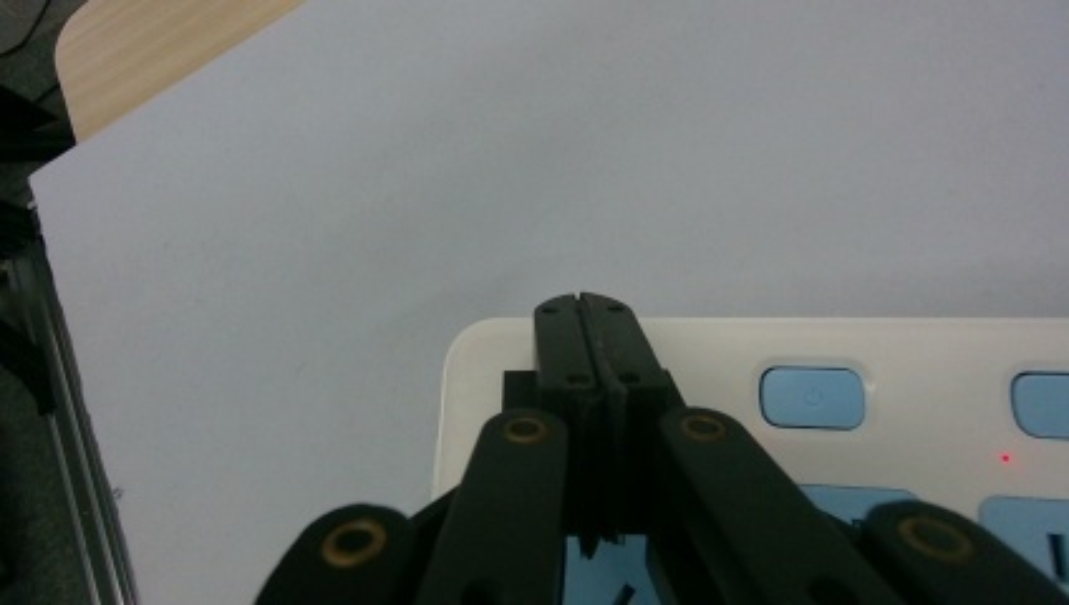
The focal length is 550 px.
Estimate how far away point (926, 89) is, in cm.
14.0
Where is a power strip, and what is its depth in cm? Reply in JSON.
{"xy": [951, 437], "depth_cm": 9.6}
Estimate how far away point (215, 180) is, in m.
0.182
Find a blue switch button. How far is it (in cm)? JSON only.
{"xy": [810, 397], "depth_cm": 10.2}
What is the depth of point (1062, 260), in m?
0.125
